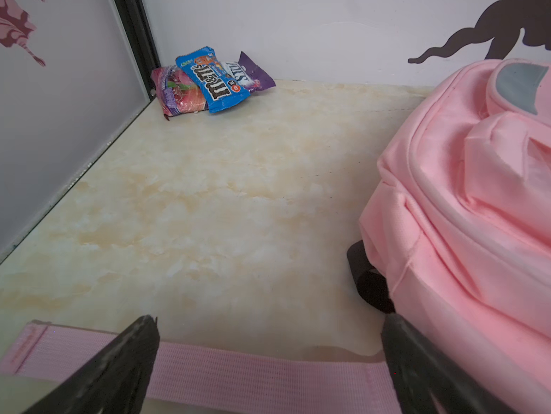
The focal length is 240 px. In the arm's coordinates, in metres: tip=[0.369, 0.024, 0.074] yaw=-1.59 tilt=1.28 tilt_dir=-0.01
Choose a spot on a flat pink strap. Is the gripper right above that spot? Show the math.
Flat pink strap: pixel (255, 373)
Where the gripper would land: (267, 371)
Error right in the picture ~ -0.007 m
Error up in the picture ~ 0.000 m
Picture right, in the arm's axes = (cos(yaw), sin(yaw)) = (cos(-1.59), sin(-1.59)) = (-0.019, -1.000)
Picture up, in the arm's axes = (-sin(yaw), cos(yaw)) = (1.000, -0.019)
Move = error right * picture right + error up * picture up = -0.007 * (-0.019, -1.000) + 0.000 * (1.000, -0.019) = (0.000, 0.007) m
Goal = tip + move = (0.369, 0.024) + (0.000, 0.007) = (0.369, 0.031) m
Length of the move = sqrt(0.000**2 + 0.007**2) = 0.007 m
Lined up (within 0.02 m)? 0.007 < 0.02, so yes
